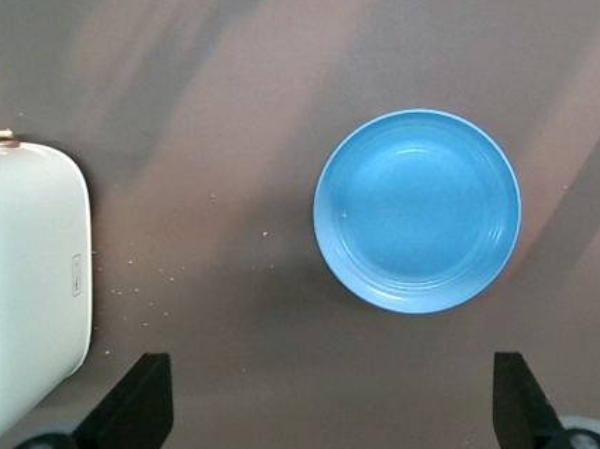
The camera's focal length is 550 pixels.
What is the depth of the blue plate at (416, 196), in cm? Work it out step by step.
True size ~ 19.7 cm
Edges: (345, 284), (489, 140)
Apparent size = sqrt((489 - 345)**2 + (284 - 140)**2) = 204 px
Depth = focal length * true size / apparent size = 550 * 19.7 / 204 = 53.1 cm
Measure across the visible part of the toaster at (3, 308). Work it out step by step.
True size ~ 24.6 cm
Edges: (1, 129), (5, 431)
Apparent size = sqrt((5 - 1)**2 + (431 - 129)**2) = 302 px
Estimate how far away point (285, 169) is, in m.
0.537
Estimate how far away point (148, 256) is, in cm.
53.8
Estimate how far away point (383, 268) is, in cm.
54.6
